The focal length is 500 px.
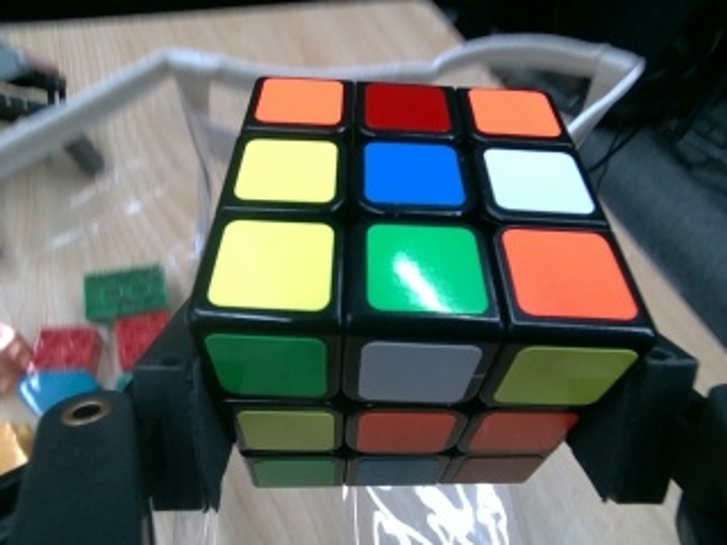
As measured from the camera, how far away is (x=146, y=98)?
0.426 metres

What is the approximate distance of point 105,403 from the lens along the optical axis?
0.064m

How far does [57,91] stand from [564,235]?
38.7 cm

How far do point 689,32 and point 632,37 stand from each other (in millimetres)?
223

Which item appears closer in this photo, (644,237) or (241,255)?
(241,255)

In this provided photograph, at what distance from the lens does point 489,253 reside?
73 millimetres

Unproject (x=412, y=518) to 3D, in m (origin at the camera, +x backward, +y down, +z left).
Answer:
(-0.284, 0.142, -0.028)

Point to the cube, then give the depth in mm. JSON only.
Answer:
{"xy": [419, 273], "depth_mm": 69}

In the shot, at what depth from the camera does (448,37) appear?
570 mm

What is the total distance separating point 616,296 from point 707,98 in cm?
163.0

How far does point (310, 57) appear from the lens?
1.641 feet

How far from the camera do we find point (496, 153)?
8.4cm

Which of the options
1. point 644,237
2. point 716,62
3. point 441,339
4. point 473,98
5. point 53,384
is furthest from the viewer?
point 716,62

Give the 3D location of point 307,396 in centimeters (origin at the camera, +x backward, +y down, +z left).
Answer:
(-7.7, 1.9, 0.9)

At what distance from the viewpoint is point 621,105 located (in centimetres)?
156.9

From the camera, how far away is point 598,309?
0.067 metres

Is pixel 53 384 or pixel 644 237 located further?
pixel 644 237
